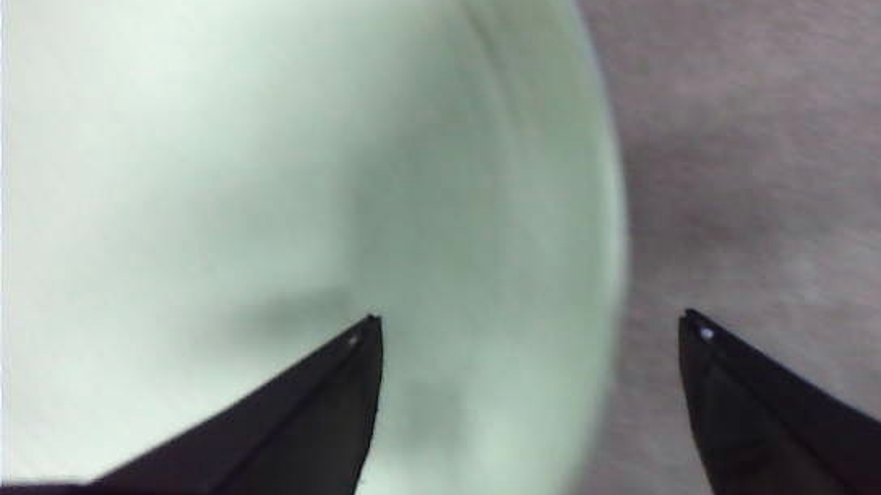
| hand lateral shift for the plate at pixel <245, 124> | 6.7 centimetres left |
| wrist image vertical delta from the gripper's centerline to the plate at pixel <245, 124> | 2.5 centimetres up |
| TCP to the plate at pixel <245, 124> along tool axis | 5.3 centimetres |
